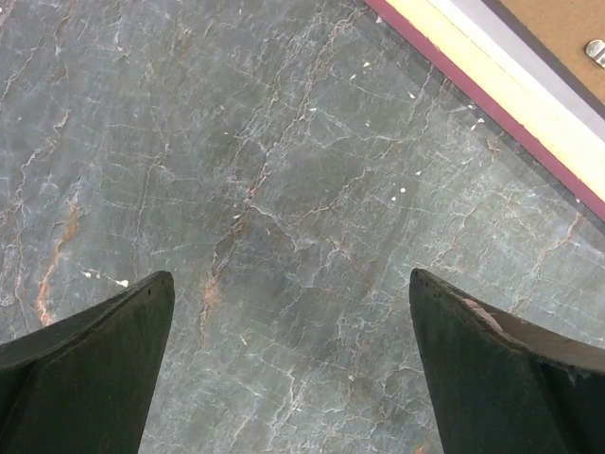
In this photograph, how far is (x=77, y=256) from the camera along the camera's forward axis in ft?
0.849

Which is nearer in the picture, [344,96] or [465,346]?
[465,346]

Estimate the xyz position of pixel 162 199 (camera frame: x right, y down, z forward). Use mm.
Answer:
(-88, -17, 254)

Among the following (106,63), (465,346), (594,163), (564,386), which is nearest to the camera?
(564,386)

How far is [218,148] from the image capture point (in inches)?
9.83

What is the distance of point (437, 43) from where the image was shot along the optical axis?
0.730 ft

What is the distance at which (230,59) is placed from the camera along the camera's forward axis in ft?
0.804

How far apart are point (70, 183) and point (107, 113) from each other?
0.050 metres

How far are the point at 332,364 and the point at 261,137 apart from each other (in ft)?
0.486

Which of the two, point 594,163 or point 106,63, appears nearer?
point 594,163

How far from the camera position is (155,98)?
24.9 centimetres

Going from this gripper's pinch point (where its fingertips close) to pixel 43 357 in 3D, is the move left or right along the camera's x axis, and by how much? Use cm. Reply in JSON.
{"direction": "left", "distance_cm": 4.2}

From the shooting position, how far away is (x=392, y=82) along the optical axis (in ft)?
0.796

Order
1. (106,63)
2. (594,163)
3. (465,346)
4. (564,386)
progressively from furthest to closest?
(106,63), (594,163), (465,346), (564,386)

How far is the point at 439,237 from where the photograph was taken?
24.9 centimetres

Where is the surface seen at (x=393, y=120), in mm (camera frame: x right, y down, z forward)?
(54, -63, 244)

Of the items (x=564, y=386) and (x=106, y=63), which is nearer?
(x=564, y=386)

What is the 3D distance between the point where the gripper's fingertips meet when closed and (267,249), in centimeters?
10.6

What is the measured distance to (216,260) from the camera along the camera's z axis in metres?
0.256

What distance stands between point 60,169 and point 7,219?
0.161 feet

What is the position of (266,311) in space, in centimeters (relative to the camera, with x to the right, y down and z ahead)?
(-2.3, 5.3, 25.7)

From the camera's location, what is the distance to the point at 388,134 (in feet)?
0.805

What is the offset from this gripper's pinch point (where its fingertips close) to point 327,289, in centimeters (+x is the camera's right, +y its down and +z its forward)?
(2.0, 2.0, 10.5)

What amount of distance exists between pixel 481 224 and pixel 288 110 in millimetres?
135

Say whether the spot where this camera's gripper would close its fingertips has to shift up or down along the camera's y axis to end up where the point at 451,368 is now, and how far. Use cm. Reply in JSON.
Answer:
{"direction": "down", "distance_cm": 1.9}

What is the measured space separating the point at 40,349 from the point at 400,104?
0.723 feet

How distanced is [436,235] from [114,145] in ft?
0.675
